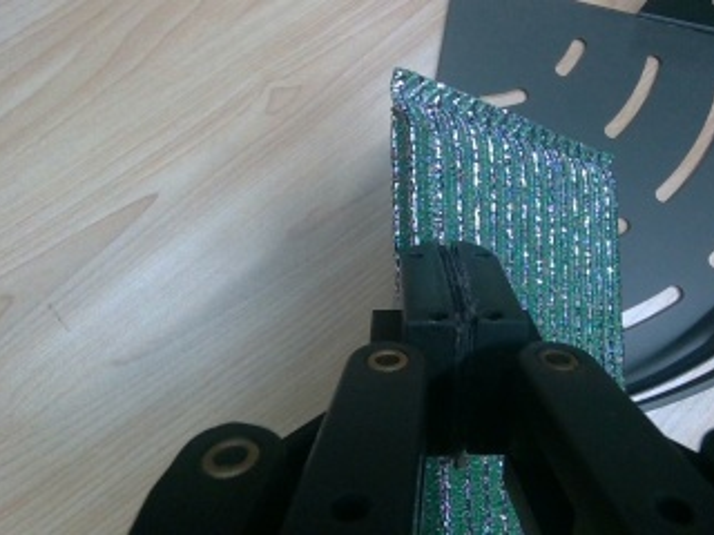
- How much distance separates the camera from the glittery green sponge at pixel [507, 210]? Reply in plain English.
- From the lens, the glittery green sponge at pixel [507, 210] is about 14.3 cm away.
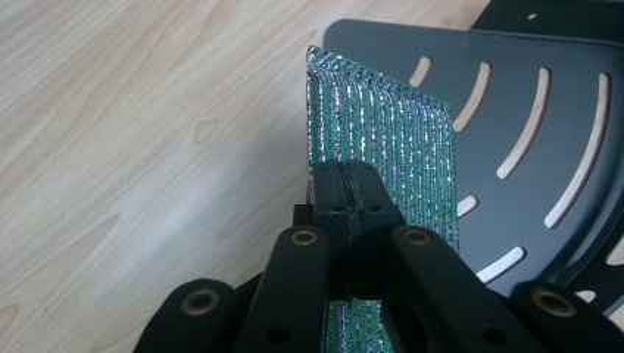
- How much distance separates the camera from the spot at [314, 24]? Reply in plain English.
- From the lens, the spot at [314, 24] is about 22.1 cm away.
